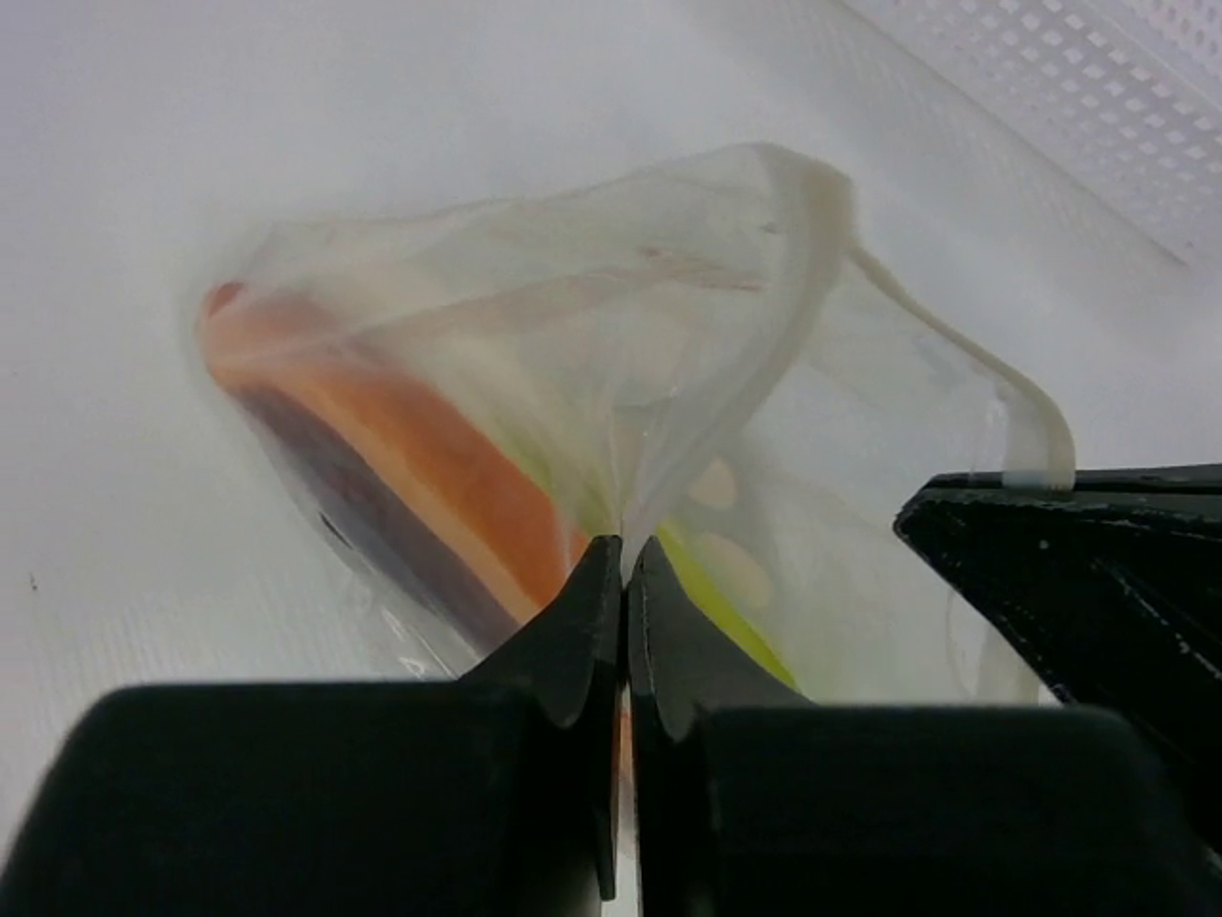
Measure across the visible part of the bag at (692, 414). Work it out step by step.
Physical size ≈ 37.3 cm
Endpoints: (216, 380), (1067, 441)
Size in pixels = √((1067 - 216)² + (441 - 380)²) = 853 px
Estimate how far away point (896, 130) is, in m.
0.347
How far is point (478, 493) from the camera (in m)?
0.287
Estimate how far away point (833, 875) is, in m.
0.030
